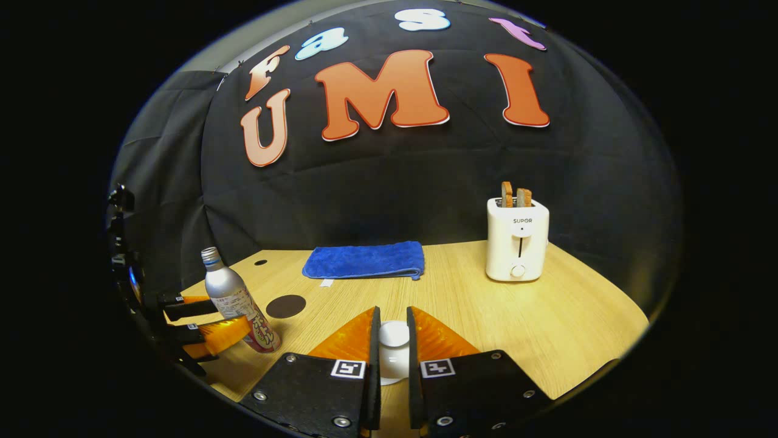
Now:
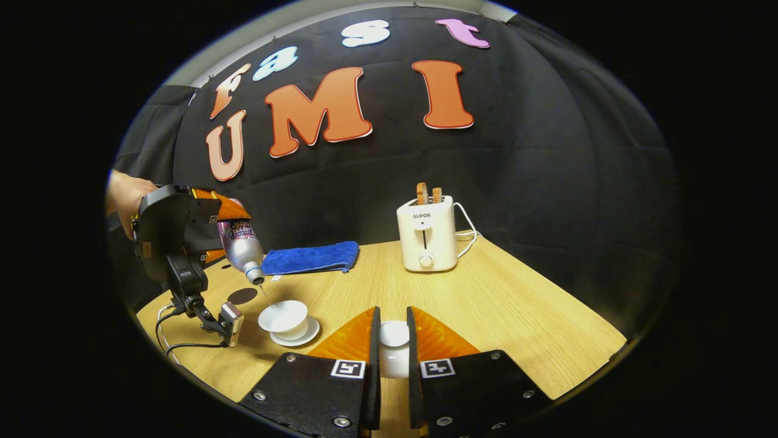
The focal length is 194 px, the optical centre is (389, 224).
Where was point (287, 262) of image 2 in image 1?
[341, 264]
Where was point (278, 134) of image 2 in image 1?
[333, 115]
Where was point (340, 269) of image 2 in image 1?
[409, 275]
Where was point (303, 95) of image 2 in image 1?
[364, 74]
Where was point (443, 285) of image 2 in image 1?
[531, 296]
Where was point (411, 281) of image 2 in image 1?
[496, 291]
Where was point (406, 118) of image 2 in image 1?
[484, 109]
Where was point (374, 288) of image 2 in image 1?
[455, 299]
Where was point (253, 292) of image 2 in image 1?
[300, 301]
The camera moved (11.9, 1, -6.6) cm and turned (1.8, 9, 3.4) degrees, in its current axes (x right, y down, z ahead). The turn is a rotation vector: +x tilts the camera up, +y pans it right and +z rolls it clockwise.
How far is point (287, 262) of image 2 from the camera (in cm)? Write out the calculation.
In image 1: (341, 264)
Lens distortion: too large to triangulate
Depth: about 55.6 cm
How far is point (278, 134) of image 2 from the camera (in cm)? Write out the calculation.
In image 1: (333, 115)
Lens distortion: too large to triangulate
Depth: about 52.4 cm
